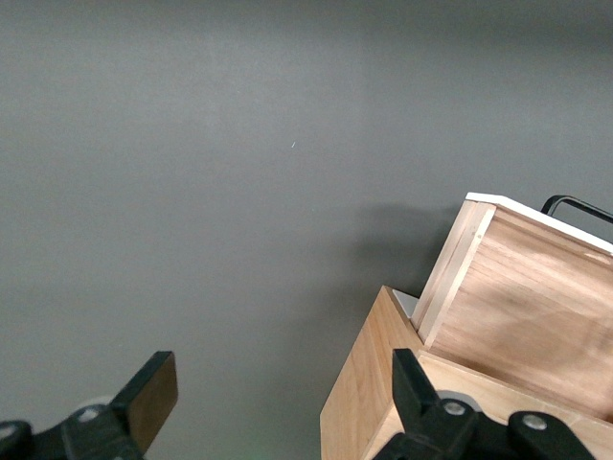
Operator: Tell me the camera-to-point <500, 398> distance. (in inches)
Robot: 15.3
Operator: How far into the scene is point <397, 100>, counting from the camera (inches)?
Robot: 20.7
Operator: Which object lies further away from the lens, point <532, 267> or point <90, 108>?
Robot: point <90, 108>
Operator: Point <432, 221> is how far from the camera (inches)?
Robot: 22.2
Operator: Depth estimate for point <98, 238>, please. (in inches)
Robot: 22.6
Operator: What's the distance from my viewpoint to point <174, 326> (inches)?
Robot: 23.9
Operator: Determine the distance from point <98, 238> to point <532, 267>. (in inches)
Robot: 24.2
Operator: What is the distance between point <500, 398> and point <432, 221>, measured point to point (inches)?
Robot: 10.3
